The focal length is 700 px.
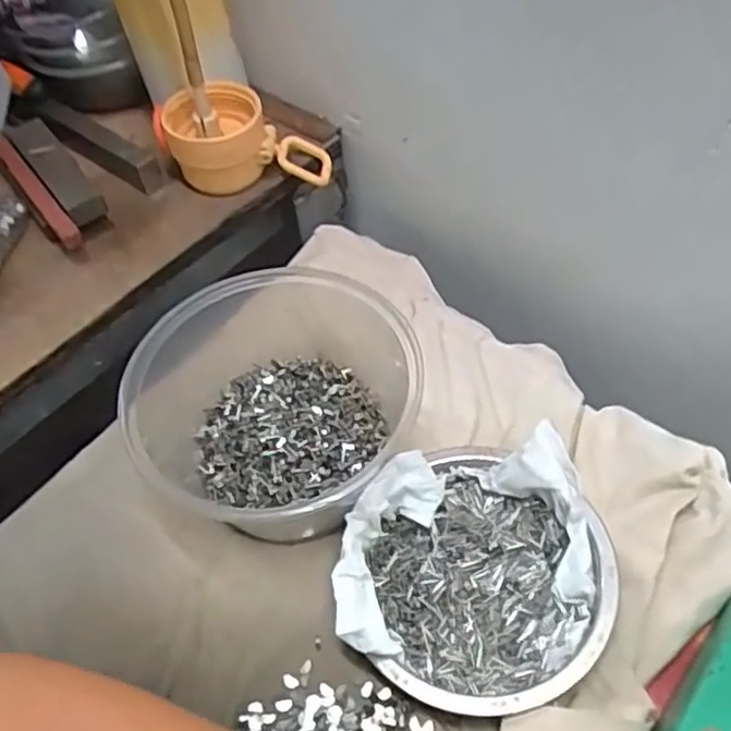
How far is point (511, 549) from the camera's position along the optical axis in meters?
0.341

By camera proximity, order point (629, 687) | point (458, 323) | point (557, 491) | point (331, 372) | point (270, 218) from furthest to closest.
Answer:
point (270, 218) > point (458, 323) > point (331, 372) > point (557, 491) > point (629, 687)

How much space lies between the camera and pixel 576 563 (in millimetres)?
328

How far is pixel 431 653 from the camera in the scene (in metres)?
0.317

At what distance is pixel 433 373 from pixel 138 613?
0.209 m

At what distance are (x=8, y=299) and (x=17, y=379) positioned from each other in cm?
6.7

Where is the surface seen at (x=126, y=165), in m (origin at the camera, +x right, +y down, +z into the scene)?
(-0.161, -0.135, 0.473)

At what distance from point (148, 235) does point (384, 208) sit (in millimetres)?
190

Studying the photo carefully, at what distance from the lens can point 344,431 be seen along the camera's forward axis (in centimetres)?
37.1

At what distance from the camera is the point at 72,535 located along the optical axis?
370 mm

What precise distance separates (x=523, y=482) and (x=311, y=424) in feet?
0.370

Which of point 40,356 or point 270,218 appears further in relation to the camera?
point 270,218

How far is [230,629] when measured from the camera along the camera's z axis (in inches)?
13.11

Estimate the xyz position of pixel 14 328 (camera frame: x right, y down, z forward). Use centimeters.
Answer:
(-21.1, -2.2, 42.3)

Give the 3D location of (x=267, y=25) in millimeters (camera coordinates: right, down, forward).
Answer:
(-70, -243, 501)

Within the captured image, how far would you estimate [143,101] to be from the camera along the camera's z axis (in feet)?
1.701

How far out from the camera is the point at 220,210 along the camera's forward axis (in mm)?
464

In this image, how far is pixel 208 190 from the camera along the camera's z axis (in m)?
0.474

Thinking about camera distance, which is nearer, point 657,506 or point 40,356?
point 657,506

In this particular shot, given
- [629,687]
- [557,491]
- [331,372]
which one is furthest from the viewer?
[331,372]

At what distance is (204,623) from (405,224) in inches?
14.16

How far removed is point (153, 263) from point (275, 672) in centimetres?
25.9
